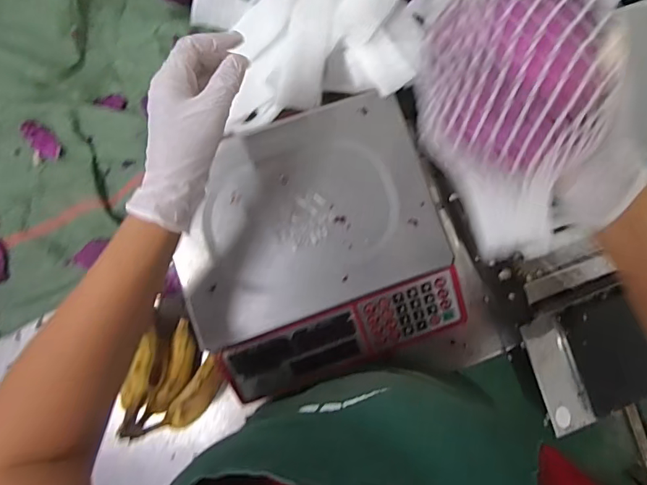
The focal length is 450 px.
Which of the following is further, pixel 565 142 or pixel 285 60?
pixel 285 60

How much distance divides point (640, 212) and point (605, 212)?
25mm

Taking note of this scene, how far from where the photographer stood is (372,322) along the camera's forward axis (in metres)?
0.556

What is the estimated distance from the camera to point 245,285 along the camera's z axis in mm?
524

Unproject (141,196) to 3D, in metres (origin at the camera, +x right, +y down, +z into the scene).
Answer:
(-0.135, -0.037, 0.358)

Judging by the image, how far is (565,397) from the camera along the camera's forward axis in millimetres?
513

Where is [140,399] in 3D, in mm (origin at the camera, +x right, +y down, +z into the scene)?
(-203, 175, 575)

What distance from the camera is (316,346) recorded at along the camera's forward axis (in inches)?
22.30

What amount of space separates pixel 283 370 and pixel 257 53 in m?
0.393

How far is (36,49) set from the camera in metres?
0.623

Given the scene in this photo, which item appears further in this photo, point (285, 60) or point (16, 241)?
point (16, 241)

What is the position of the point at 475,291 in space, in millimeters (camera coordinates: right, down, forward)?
(211, 66, 608)

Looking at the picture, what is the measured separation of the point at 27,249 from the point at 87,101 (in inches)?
8.30

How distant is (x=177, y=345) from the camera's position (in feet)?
1.988

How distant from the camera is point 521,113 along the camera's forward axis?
0.227 metres

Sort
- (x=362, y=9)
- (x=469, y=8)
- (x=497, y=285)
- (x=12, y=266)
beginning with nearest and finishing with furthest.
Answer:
(x=469, y=8), (x=362, y=9), (x=497, y=285), (x=12, y=266)

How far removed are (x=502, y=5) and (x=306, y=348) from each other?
0.440 m

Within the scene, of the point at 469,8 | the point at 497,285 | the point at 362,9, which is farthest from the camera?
the point at 497,285

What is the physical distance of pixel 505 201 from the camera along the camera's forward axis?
25.2cm

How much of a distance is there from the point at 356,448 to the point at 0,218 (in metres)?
0.597

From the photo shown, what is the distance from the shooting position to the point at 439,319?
563 mm

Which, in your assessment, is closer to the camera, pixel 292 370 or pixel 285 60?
pixel 285 60

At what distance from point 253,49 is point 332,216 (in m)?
0.239
